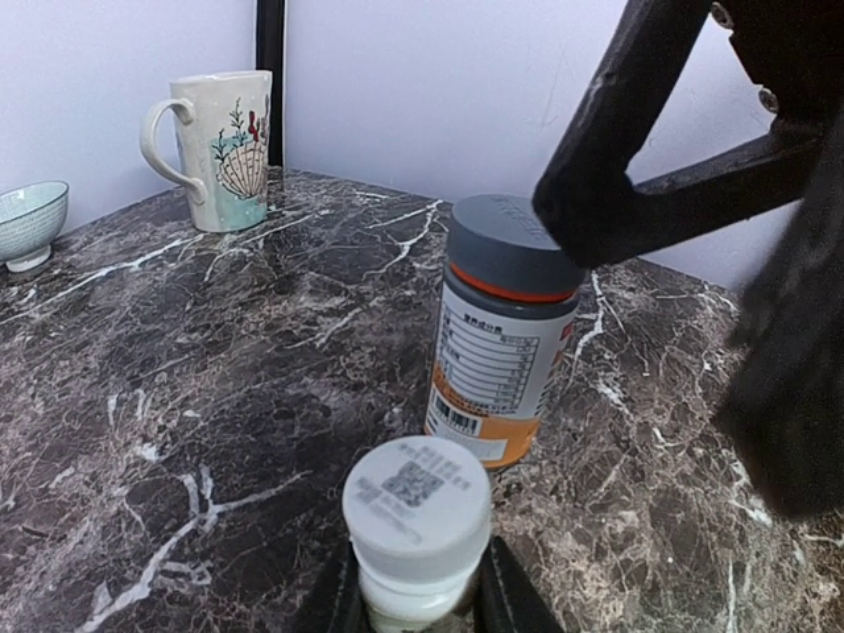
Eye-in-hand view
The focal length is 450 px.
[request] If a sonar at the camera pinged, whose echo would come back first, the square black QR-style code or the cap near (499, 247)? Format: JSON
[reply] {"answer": "the square black QR-style code"}
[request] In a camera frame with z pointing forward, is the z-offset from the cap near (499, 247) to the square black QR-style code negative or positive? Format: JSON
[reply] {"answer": "negative"}
